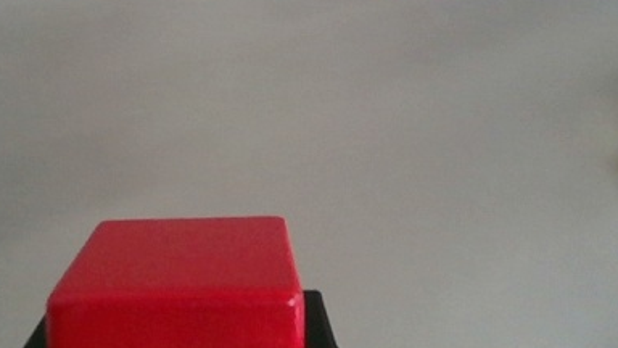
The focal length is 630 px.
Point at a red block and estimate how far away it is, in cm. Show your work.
Pixel: (176, 319)
Opposite edges: (49, 341), (303, 341)
Apparent size = 303 − 49 = 254 px
Actual size ≈ 5.0 cm
Depth = focal length × actual size / apparent size = 630 × 5.0 / 254 = 12.4 cm
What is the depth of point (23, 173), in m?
0.404
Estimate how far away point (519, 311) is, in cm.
49.9
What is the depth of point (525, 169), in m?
0.462
